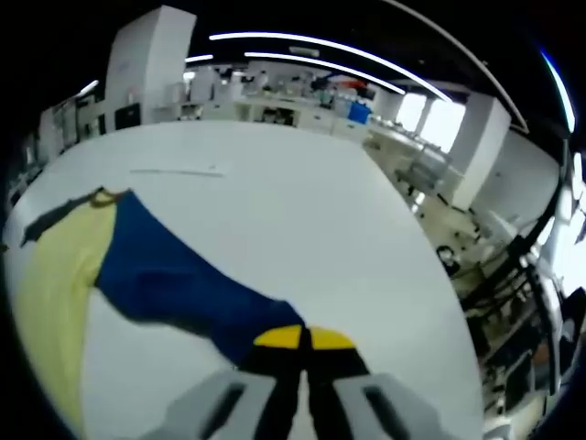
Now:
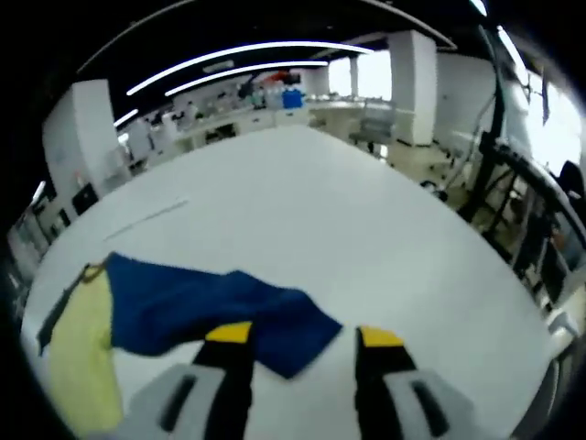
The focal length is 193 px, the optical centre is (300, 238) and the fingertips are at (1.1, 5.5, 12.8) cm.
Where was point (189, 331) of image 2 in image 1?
[174, 316]
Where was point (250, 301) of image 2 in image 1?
[239, 312]
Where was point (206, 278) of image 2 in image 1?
[209, 271]
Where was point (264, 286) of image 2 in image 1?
[257, 298]
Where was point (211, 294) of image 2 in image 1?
[208, 291]
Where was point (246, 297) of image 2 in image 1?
[238, 308]
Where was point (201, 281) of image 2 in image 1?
[202, 272]
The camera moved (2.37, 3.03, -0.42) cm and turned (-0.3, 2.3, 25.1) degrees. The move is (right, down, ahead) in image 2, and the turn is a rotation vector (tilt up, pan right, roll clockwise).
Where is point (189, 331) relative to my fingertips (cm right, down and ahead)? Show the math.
Same point in image 1: (174, 316)
Lens distortion: too large to triangulate
Depth by eye ≈ 14.8 cm
Right of the camera ≈ -10.8 cm
Down from the camera ≈ 9.0 cm
Offset = (right, down, depth) - fingertips = (-10.8, 9.0, 14.8) - (1.1, 5.5, 12.8) = (-11.9, 3.5, 2.0) cm
Is that point where the fingertips would close? no
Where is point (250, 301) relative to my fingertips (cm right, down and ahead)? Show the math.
Same point in image 1: (239, 312)
Lens distortion: too large to triangulate
Depth by eye ≈ 16.9 cm
Right of the camera ≈ -4.7 cm
Down from the camera ≈ 5.9 cm
Offset = (right, down, depth) - fingertips = (-4.7, 5.9, 16.9) - (1.1, 5.5, 12.8) = (-5.8, 0.4, 4.1) cm
Is that point where the fingertips would close? no
